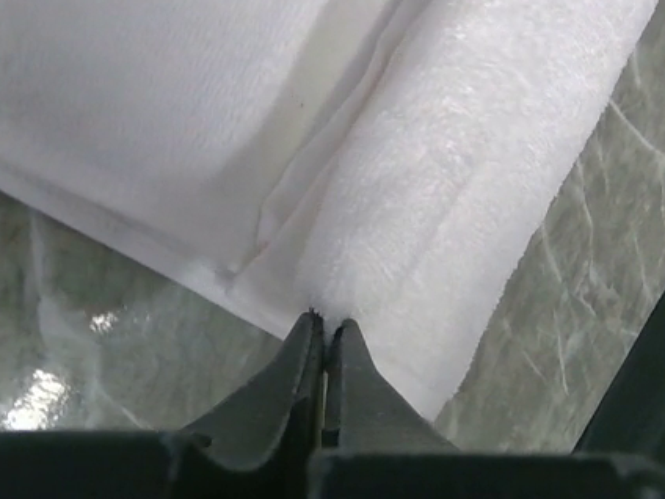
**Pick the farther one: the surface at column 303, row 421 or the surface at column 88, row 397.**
The surface at column 88, row 397.

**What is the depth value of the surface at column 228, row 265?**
Around 0.195 m.

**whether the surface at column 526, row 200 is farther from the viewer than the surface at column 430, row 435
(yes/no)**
Yes.

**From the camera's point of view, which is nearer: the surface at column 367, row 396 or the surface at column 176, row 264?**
The surface at column 367, row 396.

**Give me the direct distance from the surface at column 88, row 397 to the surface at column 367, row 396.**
Around 0.124 m.

